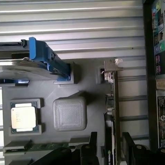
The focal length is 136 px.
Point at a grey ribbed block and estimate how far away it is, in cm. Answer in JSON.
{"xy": [70, 113], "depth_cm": 11.4}
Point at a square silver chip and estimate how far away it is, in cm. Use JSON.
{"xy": [23, 117], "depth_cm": 23.0}
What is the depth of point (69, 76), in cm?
22.1
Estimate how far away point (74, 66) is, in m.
0.23
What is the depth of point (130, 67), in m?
0.26
